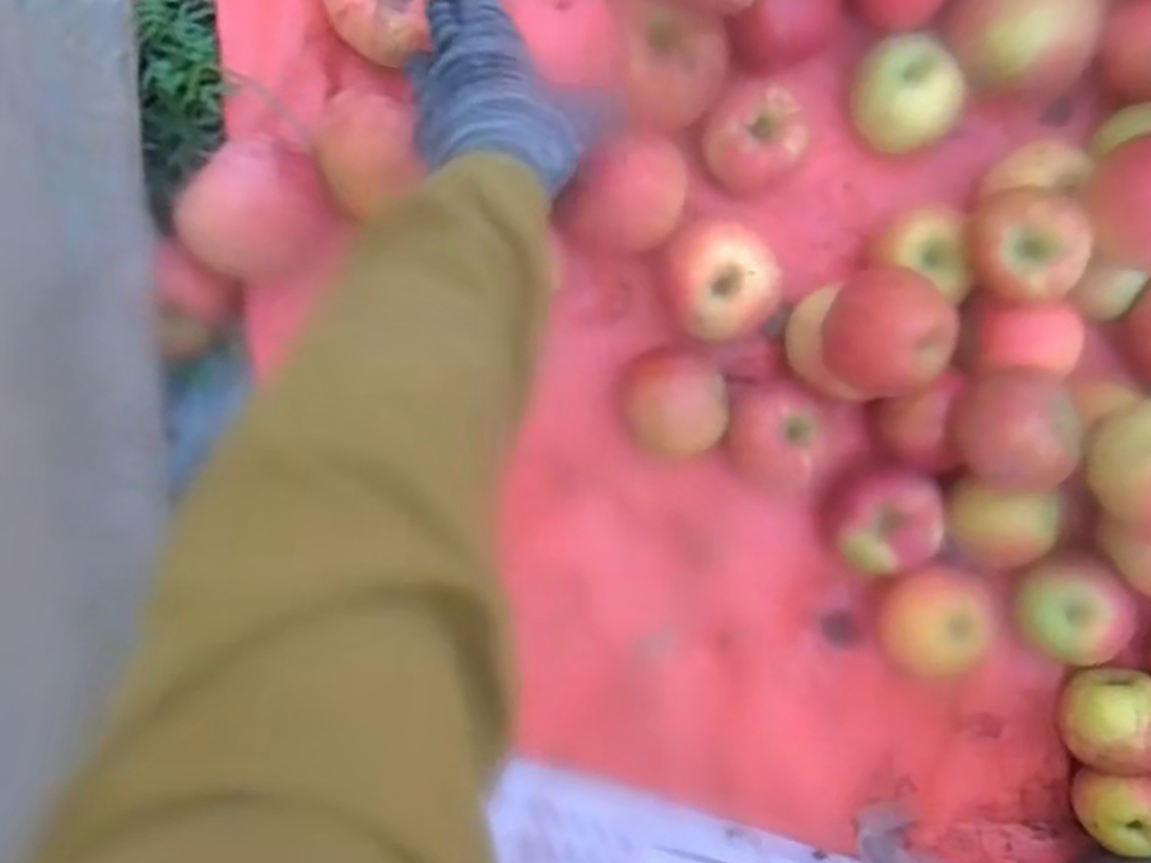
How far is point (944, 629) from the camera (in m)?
0.613
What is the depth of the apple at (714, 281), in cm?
62.1
